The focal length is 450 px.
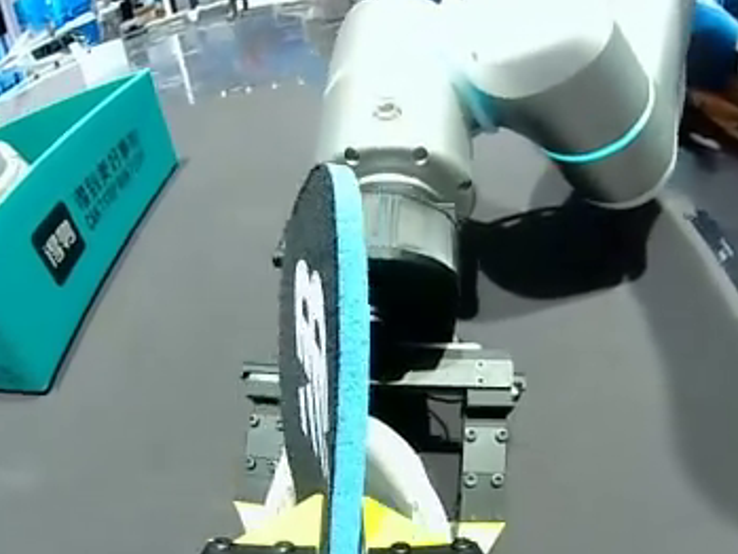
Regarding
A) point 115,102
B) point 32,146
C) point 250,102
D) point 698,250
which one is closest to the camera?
point 698,250

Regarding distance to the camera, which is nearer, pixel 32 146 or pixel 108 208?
pixel 108 208

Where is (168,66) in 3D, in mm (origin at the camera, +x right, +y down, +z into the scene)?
(-2048, -2262, 3981)

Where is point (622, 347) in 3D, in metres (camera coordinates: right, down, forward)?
(0.187, 0.047, 0.288)

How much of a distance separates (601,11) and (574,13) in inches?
0.74

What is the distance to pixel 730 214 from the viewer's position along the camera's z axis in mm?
1655

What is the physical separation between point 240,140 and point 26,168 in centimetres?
30.3

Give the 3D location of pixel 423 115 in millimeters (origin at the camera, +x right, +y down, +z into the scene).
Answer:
(29, -86, 225)

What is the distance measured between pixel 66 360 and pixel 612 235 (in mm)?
506

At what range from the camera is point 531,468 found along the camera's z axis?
0.230 metres

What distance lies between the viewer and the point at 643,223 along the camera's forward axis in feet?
1.306

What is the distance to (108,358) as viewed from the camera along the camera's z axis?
12.37 inches

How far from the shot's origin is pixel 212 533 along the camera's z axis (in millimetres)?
211

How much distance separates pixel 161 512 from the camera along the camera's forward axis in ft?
0.723

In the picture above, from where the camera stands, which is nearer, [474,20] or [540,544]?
[540,544]

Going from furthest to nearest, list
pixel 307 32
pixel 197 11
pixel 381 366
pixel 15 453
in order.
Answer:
1. pixel 197 11
2. pixel 307 32
3. pixel 15 453
4. pixel 381 366

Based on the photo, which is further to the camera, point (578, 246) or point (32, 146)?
point (32, 146)

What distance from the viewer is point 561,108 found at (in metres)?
0.224

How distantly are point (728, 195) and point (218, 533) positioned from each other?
259.8 centimetres

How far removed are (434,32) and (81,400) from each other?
1.196 ft

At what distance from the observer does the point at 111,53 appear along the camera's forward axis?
153.69 inches

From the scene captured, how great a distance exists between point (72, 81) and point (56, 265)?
481.4cm

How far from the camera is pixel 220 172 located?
1.709ft
